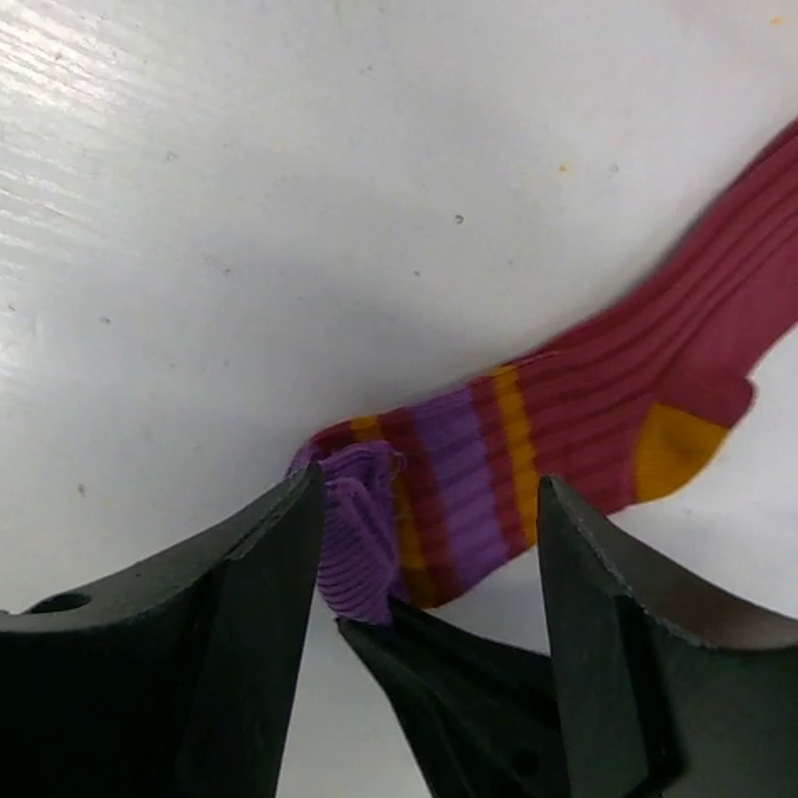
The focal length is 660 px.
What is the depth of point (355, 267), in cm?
20.8
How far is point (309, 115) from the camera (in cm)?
18.9
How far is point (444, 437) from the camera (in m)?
0.221
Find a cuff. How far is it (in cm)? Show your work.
Location: (362, 528)
Opposite edges: (356, 444), (359, 621)
Span in the image = sqrt((359 - 356)**2 + (621 - 444)**2) = 177 px
Real span ~ 6.0 cm
Distance = focal length * real span / span in the image = 660 * 6.0 / 177 = 22.4 cm
